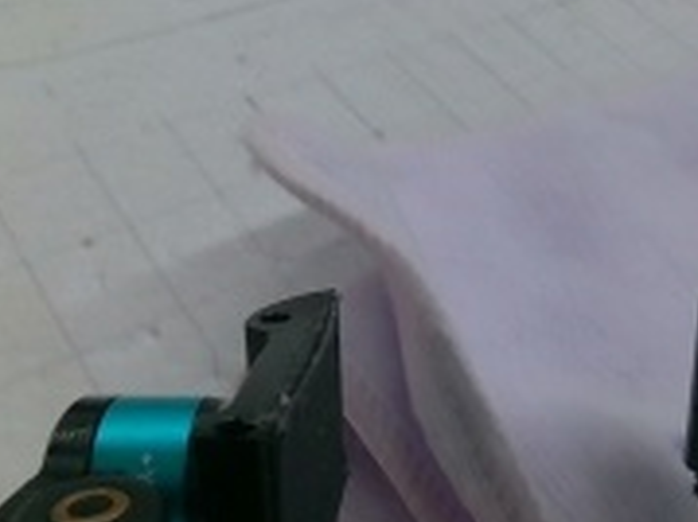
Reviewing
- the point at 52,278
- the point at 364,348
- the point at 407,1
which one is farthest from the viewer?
the point at 407,1

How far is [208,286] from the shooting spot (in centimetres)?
16.2

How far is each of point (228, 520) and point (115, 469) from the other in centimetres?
1.2

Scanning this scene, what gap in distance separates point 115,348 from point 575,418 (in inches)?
3.15

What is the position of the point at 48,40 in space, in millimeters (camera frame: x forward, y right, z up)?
(207, -69, 51)

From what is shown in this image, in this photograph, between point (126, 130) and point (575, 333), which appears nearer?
point (575, 333)

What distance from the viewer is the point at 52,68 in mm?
201

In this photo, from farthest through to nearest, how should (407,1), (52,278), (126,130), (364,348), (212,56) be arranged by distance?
(407,1), (212,56), (126,130), (52,278), (364,348)

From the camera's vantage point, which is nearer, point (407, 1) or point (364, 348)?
point (364, 348)

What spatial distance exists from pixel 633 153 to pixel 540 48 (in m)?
0.051

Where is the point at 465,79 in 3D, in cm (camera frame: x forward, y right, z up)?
(21.1, 3.0, 4.5)

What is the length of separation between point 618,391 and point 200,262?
8.1 centimetres

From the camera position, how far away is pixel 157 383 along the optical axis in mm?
147

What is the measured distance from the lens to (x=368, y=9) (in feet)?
0.747

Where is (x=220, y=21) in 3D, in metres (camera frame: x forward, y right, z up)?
(0.219, -0.031, 0.059)

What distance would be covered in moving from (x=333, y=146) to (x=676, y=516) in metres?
0.108

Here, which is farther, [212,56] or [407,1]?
[407,1]

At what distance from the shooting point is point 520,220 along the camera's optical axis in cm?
16.9

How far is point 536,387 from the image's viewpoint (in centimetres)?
12.4

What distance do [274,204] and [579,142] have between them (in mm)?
68

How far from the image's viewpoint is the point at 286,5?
226mm

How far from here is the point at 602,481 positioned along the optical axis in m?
0.107

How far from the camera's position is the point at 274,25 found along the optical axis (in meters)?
0.219
